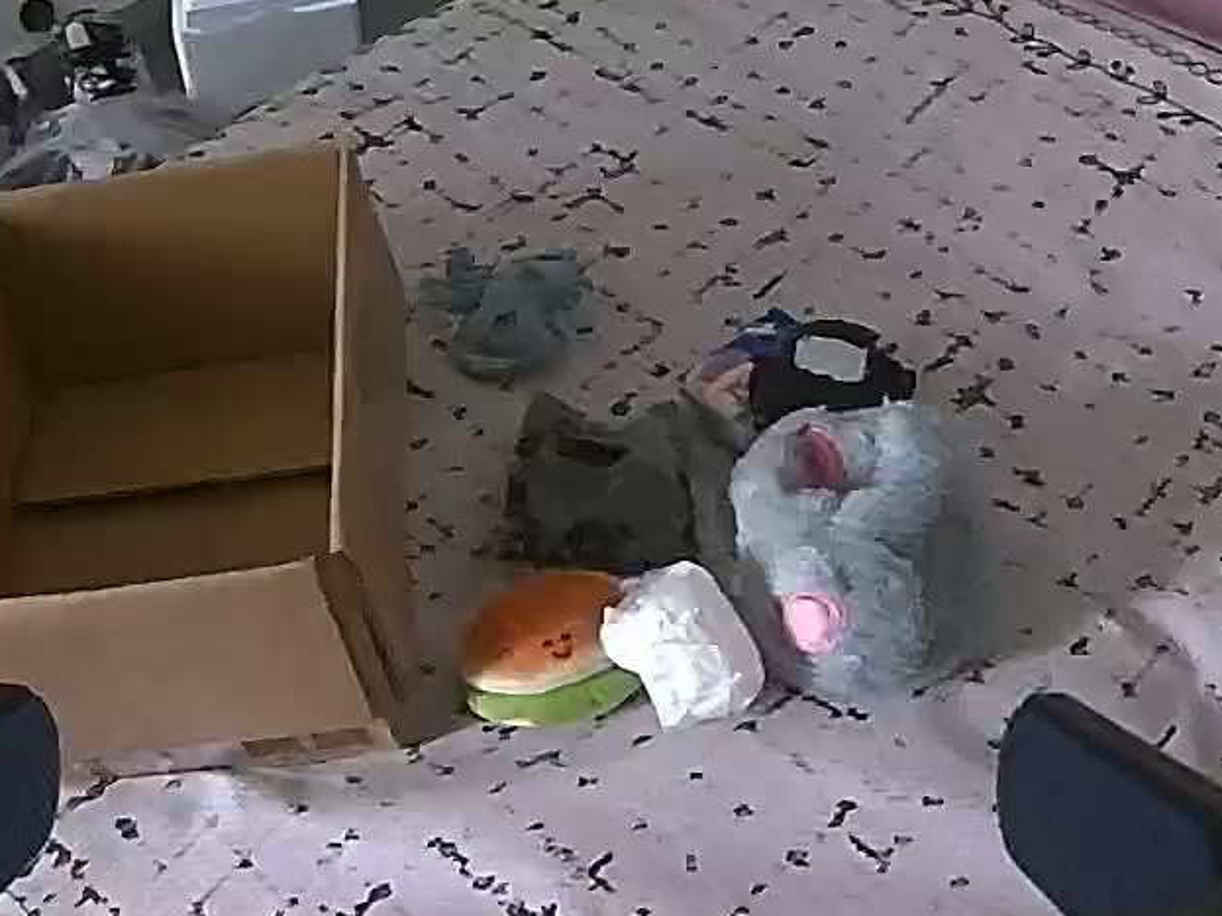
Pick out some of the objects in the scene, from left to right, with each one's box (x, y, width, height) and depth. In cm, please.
- hamburger plush toy: [461, 571, 180, 157]; 42.7 cm
- dark gray cloth: [492, 392, 238, 185]; 47.8 cm
- white plastic bag: [602, 561, 163, 167]; 39.5 cm
- blue fluffy plush toy: [732, 402, 235, 296]; 39.8 cm

